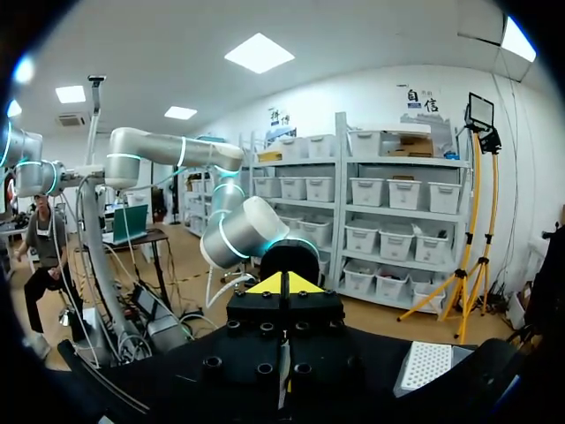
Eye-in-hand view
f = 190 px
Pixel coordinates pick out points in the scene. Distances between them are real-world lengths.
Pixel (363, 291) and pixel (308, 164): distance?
about 147 cm
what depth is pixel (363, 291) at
about 152 cm
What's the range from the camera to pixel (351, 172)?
about 166 cm
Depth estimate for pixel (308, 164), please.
about 208 cm
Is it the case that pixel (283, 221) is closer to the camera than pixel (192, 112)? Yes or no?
yes
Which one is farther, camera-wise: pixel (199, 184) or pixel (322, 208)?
pixel (199, 184)
